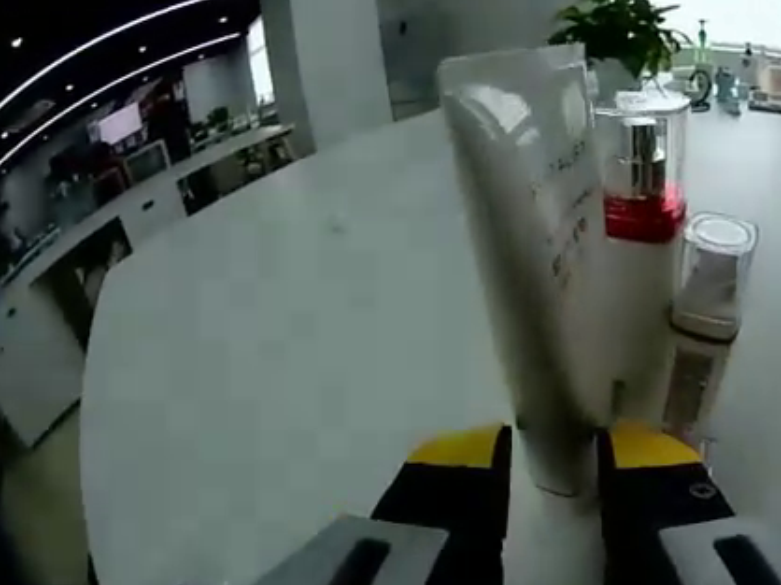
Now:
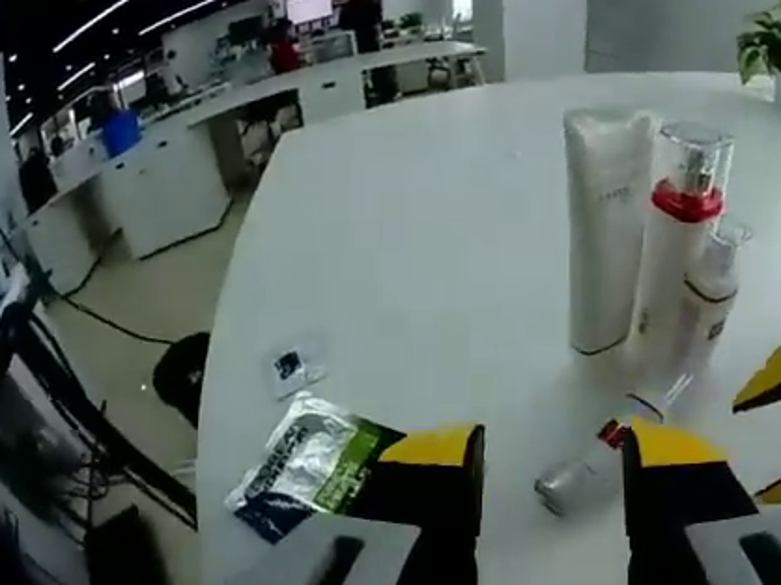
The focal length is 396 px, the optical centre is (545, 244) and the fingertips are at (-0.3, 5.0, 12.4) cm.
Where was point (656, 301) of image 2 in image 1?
[635, 364]
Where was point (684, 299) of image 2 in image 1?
[677, 351]
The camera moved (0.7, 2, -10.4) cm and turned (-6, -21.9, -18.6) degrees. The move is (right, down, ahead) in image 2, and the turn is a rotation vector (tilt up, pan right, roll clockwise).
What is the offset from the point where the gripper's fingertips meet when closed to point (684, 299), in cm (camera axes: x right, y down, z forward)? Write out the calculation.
Same point in image 1: (677, 351)
Lens distortion: small
Without the rotation = (677, 351) rotated by (6, 21.9, 18.6) degrees = (823, 396)
Shift in x = 823 - 684 = 139 px
Pixels from centre = 823 - 545 = 278 px
Depth = (focal length * move right - pixels from centre * move ahead) / shift = (396 * 0.7 - 278 * (-10.4)) / 139 = (277.2 - (-2891.2)) / 139 = 3168.4 / 139 = 22.8 cm
Right of the camera: about 8.4 cm
Down from the camera: about 3.4 cm
Offset = (right, down, depth) - fingertips = (8.4, 3.4, 22.8) - (-0.3, 5.0, 12.4) = (8.7, -1.6, 10.4) cm
Is that point where the fingertips would close? no
